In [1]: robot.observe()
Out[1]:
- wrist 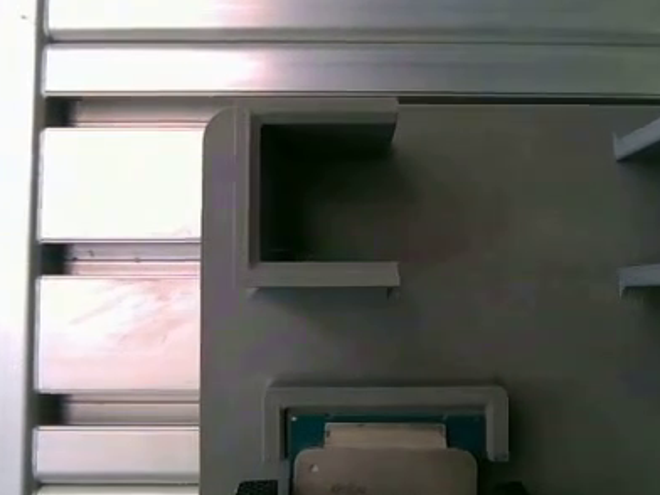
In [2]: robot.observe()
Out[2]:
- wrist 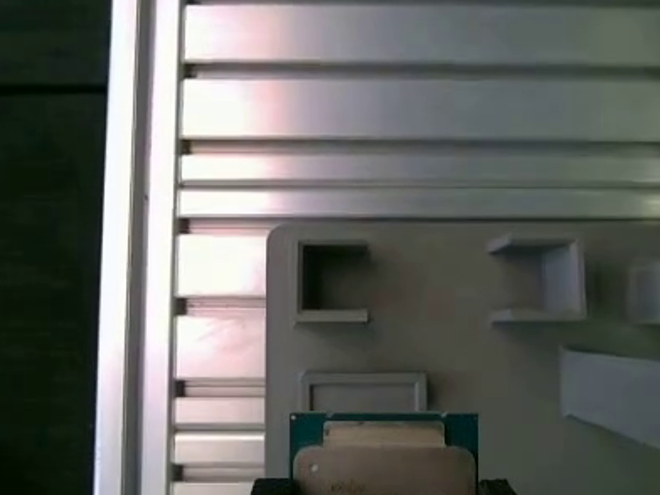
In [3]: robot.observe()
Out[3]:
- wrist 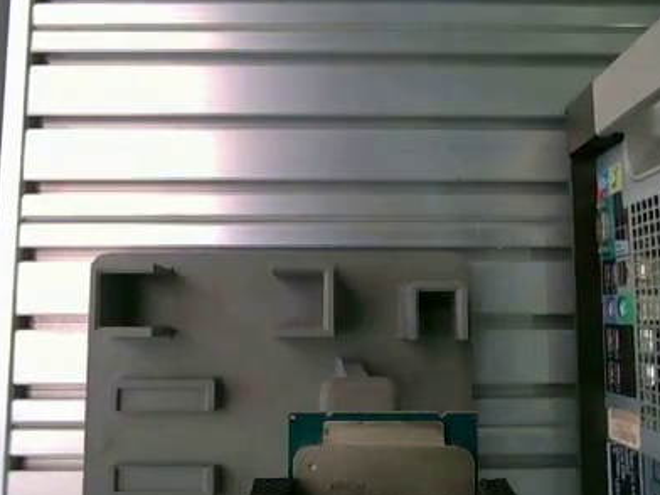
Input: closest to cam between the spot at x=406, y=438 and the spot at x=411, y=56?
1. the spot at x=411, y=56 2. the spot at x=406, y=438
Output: 2
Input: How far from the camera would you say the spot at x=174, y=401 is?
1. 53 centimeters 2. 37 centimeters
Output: 2
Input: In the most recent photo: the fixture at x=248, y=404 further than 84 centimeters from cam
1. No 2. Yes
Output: 1
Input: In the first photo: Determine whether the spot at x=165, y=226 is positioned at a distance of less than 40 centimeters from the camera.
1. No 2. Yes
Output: 2
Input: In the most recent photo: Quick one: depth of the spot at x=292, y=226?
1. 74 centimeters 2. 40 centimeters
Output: 2
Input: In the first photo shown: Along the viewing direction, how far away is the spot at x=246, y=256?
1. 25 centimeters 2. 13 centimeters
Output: 2
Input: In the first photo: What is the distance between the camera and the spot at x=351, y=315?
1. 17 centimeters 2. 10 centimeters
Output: 1
